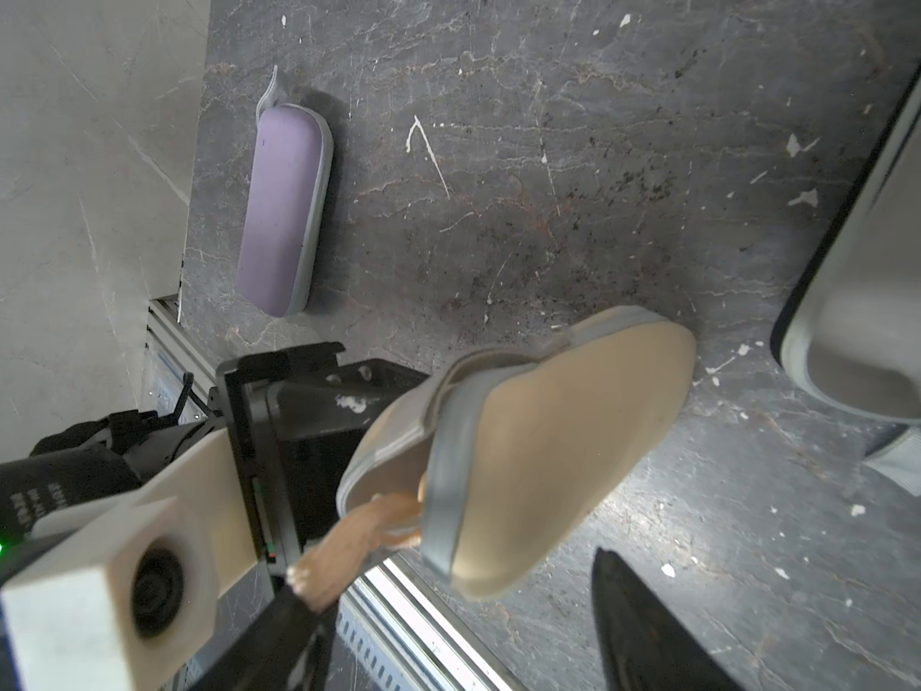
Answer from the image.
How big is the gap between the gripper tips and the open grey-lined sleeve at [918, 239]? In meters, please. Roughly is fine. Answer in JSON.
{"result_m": 0.23}
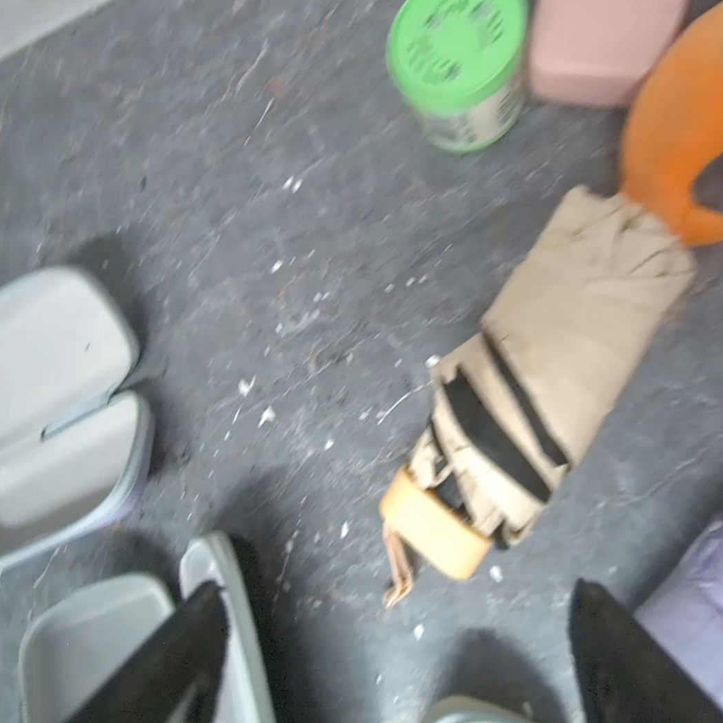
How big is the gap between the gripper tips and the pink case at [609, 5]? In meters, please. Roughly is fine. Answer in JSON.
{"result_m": 0.25}
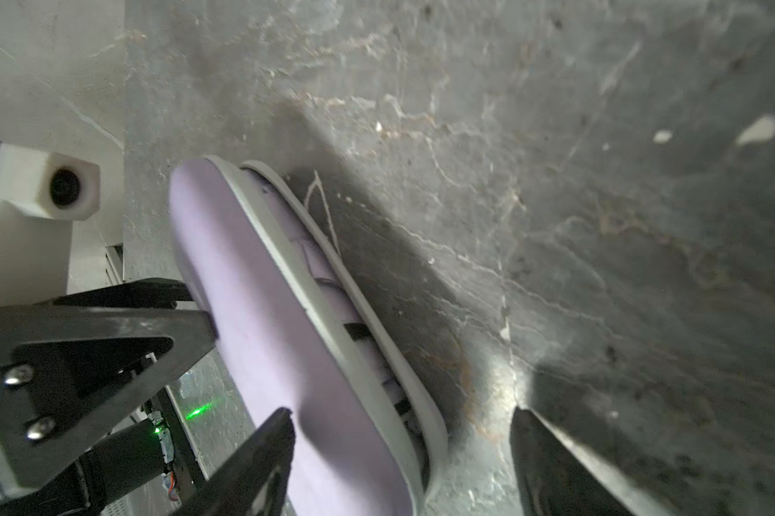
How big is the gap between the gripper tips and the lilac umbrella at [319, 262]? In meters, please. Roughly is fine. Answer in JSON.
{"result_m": 0.07}
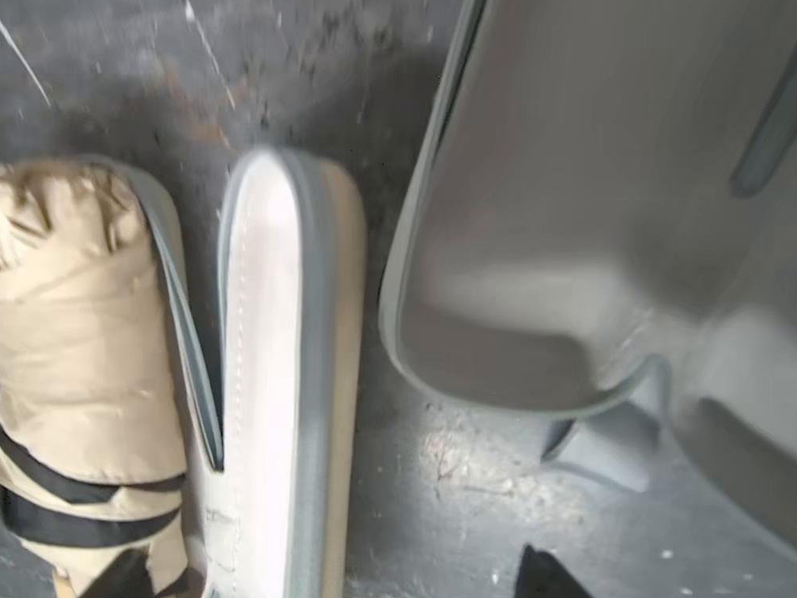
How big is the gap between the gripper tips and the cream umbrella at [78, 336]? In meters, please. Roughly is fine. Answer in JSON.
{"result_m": 0.12}
